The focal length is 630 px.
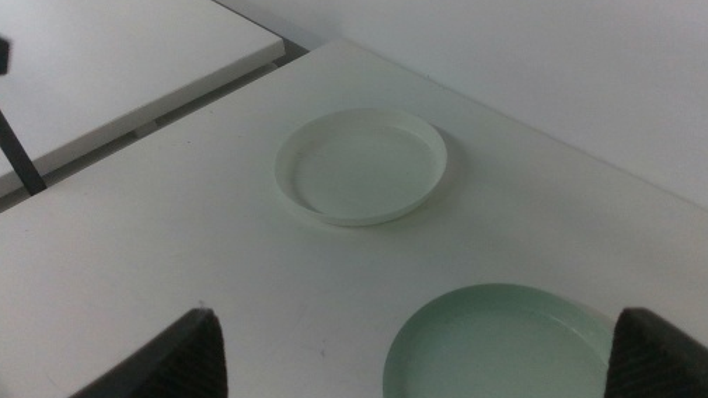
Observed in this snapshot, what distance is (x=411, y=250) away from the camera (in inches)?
23.44

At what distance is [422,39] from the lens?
77.7cm

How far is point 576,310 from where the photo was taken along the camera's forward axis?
1.707 feet

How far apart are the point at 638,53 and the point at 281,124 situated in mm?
395

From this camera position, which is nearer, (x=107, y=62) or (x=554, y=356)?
(x=554, y=356)

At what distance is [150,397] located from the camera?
87 millimetres

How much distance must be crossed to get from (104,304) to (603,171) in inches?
19.87

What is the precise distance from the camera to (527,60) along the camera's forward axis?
67.0cm

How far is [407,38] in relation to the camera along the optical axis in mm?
798

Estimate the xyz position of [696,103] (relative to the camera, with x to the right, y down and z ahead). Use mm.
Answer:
(302, -85, 552)

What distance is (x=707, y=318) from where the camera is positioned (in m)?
0.52

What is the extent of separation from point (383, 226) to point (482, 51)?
24.4cm

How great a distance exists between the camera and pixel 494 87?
0.73 meters

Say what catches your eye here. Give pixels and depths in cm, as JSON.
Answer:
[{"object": "green bowl", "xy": [511, 358], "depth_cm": 50.1}, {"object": "white bowl", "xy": [361, 166], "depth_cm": 68.6}]

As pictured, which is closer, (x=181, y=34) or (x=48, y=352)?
(x=48, y=352)

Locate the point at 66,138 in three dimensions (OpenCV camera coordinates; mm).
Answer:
(-332, -71, 746)

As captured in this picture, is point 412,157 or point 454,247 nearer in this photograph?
point 454,247

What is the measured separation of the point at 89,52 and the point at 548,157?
2.092 feet
